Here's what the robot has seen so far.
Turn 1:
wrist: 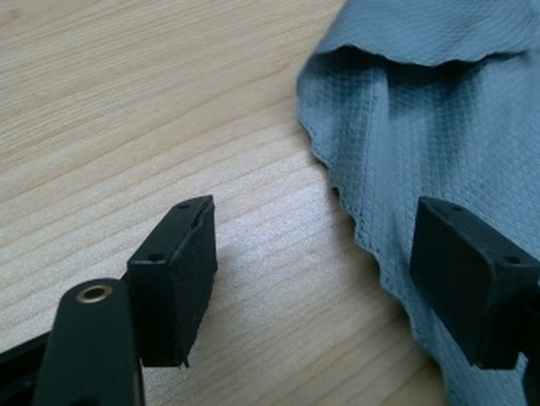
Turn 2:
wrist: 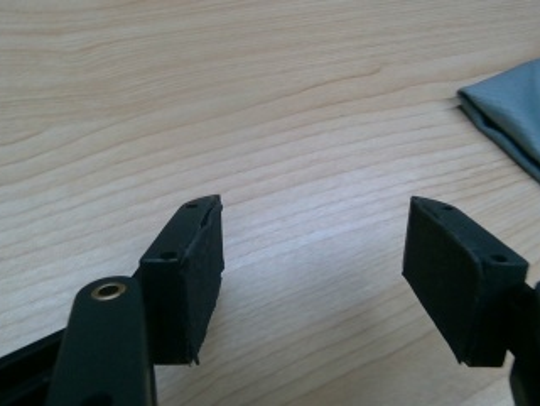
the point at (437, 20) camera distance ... 8.9 inches
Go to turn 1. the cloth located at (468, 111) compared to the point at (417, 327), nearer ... the point at (417, 327)
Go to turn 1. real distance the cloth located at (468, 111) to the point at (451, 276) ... 2.6 inches
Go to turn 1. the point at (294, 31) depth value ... 6.5 inches
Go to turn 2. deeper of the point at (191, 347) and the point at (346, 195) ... the point at (346, 195)
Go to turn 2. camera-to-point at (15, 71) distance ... 6.2 inches
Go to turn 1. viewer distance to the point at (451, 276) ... 3.0 inches
